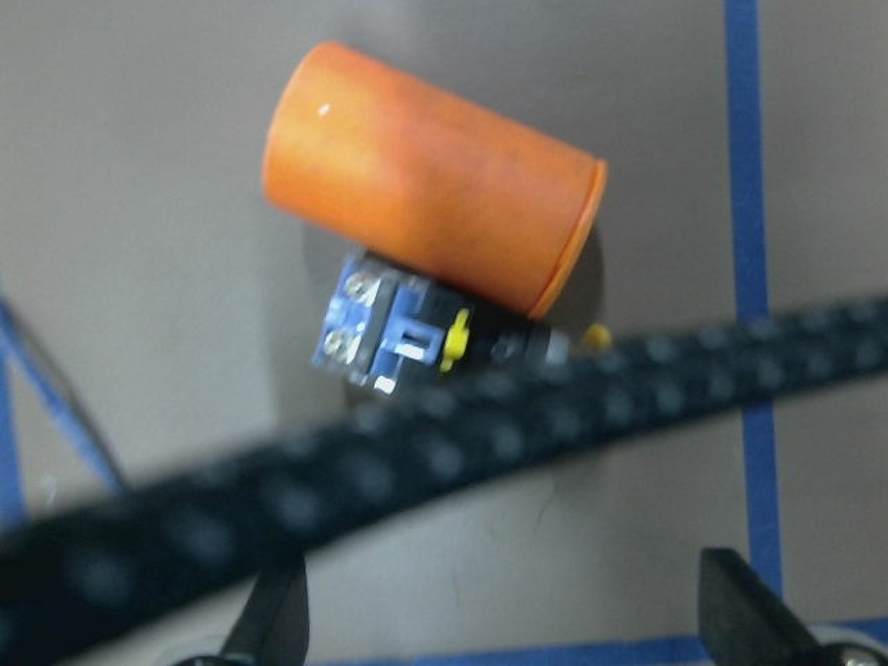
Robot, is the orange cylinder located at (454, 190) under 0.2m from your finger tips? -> Yes
